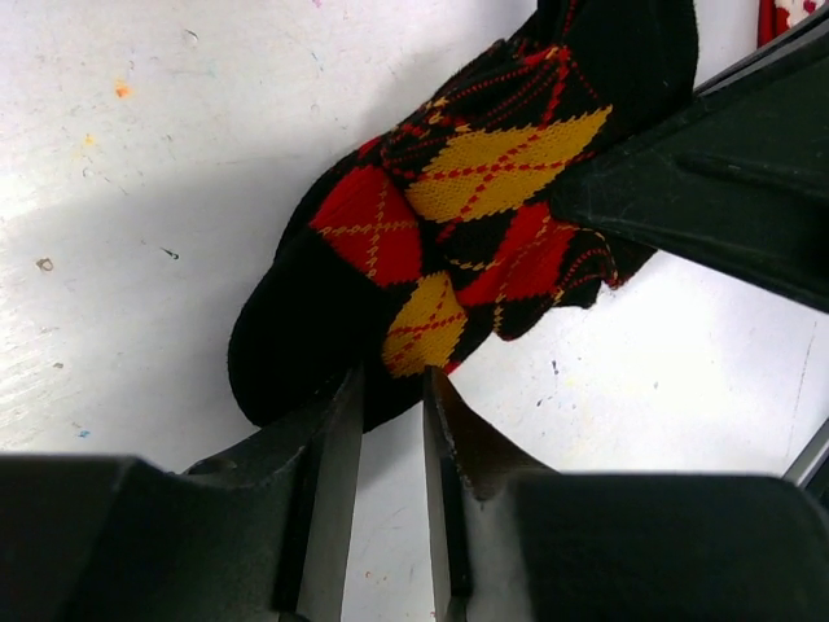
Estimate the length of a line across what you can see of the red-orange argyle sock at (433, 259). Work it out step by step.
Actual span ≈ 14.3 cm
Edges: (243, 412), (696, 50)
Apparent span = √((696 − 243)² + (412 − 50)²) = 580 px
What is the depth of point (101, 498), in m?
0.036
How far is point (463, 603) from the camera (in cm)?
7.4
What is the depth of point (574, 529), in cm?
3.4
